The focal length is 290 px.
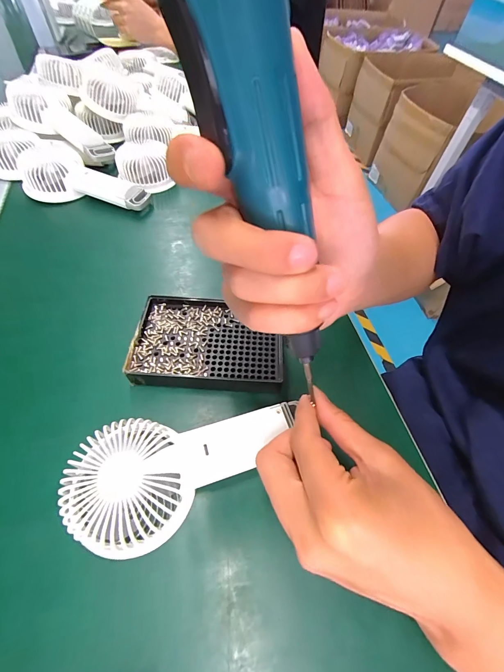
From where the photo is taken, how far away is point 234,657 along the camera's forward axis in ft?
0.59

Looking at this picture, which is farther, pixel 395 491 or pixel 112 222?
pixel 112 222

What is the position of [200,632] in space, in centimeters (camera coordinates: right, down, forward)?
(-3.2, 18.5, 18.3)

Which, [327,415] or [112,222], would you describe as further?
[112,222]

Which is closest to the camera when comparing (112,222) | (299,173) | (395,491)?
(299,173)

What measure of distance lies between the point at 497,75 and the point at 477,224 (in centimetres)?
113.7

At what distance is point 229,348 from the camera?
0.920 feet

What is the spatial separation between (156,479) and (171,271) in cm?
23.3

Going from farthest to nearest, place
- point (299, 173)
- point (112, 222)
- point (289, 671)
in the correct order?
point (112, 222), point (289, 671), point (299, 173)

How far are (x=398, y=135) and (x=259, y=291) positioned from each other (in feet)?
6.28

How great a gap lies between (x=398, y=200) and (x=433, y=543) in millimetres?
1810

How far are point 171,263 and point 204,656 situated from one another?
1.114 ft

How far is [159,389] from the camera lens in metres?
0.27

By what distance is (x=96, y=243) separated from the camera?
0.36 metres

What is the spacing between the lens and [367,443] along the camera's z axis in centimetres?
17.7

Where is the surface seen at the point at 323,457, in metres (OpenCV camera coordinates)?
(0.038, 0.065, 0.157)

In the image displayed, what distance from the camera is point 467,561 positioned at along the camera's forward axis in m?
0.14

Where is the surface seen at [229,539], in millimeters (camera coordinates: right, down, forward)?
(-16, 147, 213)

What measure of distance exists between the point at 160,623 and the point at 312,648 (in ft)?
0.32

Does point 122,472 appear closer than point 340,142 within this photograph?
No

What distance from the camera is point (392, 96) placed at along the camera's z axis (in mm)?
1552

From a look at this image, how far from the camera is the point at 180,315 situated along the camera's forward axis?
0.30 m

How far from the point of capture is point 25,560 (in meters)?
0.20
